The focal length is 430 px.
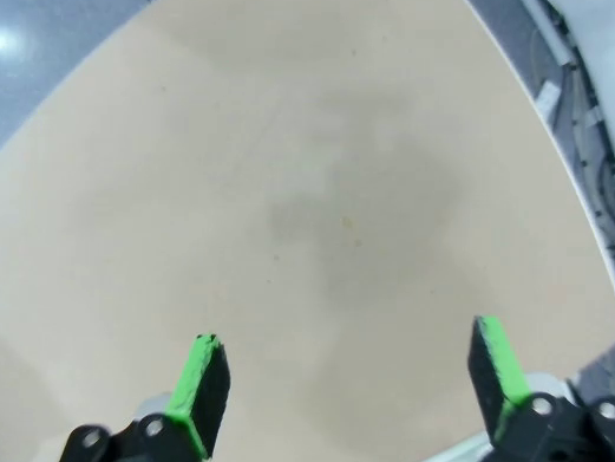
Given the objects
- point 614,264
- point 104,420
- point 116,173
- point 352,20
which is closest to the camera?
point 352,20

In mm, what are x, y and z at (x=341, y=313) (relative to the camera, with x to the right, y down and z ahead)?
(35, 84, 427)

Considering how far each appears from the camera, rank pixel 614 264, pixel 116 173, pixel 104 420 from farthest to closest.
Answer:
pixel 614 264 > pixel 104 420 > pixel 116 173

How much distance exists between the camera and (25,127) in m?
0.422

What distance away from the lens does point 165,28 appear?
1.287 ft

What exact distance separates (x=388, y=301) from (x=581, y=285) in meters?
0.224

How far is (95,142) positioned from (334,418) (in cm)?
40.5

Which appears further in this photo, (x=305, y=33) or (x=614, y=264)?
(x=614, y=264)

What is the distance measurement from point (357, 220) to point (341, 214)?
16 millimetres

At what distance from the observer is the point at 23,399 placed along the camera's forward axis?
488 millimetres

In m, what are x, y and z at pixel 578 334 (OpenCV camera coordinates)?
(0.313, 0.119, 0.412)

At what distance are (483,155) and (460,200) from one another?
5.1 cm

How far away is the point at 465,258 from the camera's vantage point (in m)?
0.410

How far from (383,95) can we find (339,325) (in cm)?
23.4

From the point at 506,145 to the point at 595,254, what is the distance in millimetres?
164

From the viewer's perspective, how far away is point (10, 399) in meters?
0.493

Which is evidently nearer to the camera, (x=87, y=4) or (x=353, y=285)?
(x=353, y=285)

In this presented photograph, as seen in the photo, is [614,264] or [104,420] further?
[614,264]

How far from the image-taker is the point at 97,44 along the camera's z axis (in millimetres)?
1300

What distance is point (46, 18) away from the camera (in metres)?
1.299

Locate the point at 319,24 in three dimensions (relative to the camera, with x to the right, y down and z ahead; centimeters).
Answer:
(1.2, -20.2, 38.4)

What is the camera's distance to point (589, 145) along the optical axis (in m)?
1.196

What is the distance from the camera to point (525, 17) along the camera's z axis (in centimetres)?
114.9
